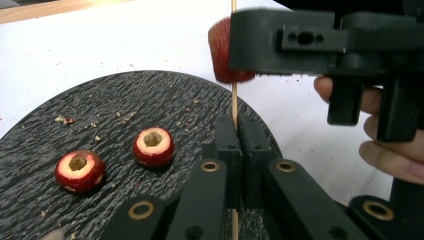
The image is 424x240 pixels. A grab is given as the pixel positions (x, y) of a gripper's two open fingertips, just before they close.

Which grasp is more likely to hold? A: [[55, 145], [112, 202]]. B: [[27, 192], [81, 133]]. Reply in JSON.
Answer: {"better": "A", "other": "slips"}

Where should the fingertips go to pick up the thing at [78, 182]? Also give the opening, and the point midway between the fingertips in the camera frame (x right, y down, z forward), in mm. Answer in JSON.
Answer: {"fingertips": [[41, 196], [116, 152]], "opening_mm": 51, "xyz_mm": [-90, 37, 151]}

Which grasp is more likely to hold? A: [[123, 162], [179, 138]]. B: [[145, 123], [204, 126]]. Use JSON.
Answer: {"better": "A", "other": "misses"}

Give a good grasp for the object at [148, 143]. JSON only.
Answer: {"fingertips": [[119, 153], [186, 151]]}

